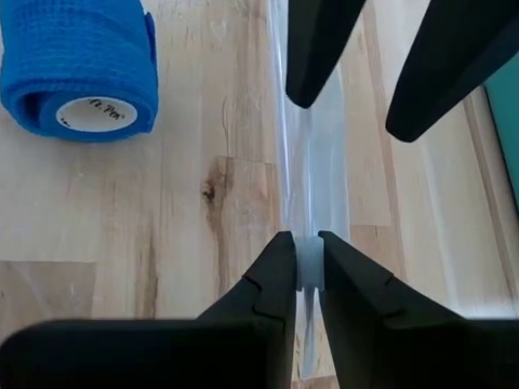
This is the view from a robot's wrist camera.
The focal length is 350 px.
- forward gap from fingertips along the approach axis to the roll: 2.7 centimetres
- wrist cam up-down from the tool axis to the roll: up 5.3 centimetres
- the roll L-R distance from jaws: left 7.6 centimetres
